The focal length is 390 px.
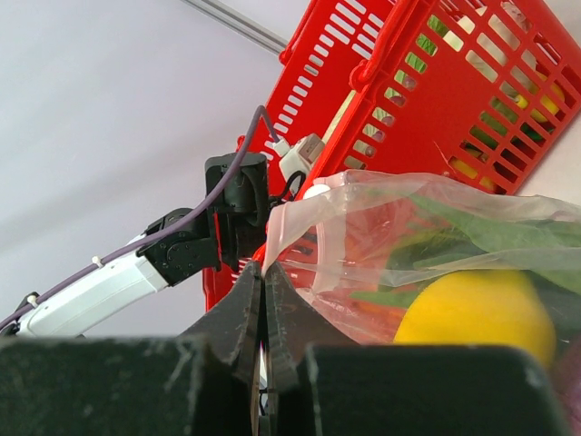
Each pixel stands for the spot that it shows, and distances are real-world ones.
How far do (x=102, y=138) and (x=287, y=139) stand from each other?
0.440m

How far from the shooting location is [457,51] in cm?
33.4

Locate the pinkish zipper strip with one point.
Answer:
(282, 227)

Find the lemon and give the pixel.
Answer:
(472, 309)

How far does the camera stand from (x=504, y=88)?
369 mm

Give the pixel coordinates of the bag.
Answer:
[427, 227]

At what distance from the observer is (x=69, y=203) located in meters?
0.808

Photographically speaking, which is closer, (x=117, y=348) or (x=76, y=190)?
(x=117, y=348)

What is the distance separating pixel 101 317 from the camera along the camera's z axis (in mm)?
432

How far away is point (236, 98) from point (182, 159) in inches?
7.33

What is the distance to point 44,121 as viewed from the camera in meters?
0.775

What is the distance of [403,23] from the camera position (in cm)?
30.0

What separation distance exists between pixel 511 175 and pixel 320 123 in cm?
29.7

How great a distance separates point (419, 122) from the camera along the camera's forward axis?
1.169ft

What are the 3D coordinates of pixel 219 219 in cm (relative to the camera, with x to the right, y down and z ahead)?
(-7.7, 0.1, 41.9)

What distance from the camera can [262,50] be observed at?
90.1 centimetres

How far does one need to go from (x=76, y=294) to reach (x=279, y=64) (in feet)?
2.314

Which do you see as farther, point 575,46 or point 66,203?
point 66,203

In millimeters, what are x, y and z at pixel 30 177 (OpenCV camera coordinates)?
(-541, -84, 778)

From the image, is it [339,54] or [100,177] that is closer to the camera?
[339,54]
